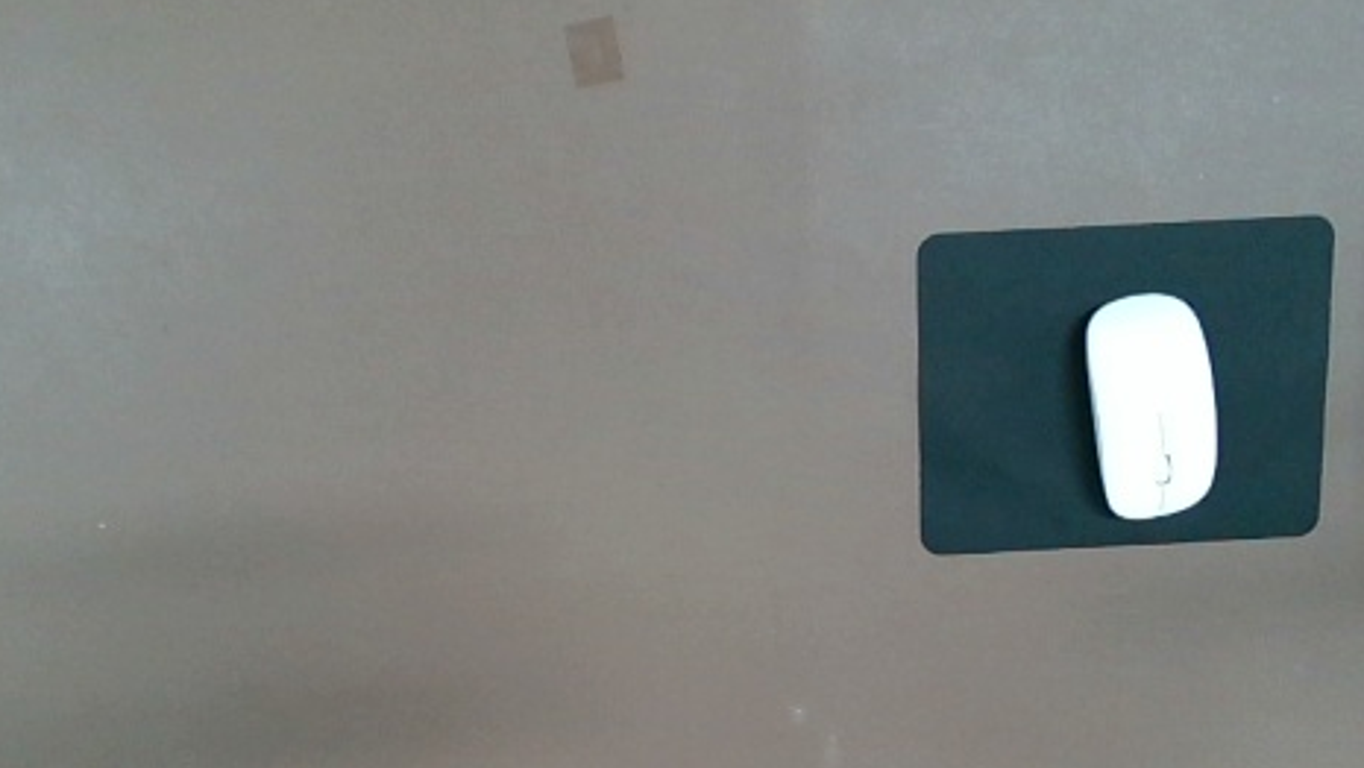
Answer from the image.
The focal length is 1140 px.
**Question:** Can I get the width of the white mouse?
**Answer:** 0.058 meters

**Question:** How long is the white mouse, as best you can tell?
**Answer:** 0.110 meters

